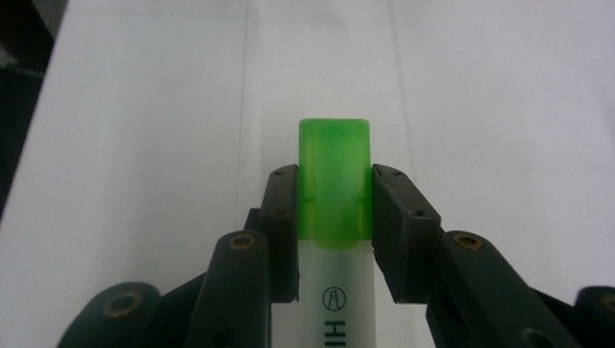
How wide must the gripper open to fit around the green cap, in mm? 21 mm
How long is the green cap, in mm? 38 mm
For this image, determine the depth of the highlighter. (Unit: mm) 86 mm
What's the spatial distance between the highlighter at column 334, row 228 and the green cap at column 334, row 139, in mm? 26 mm
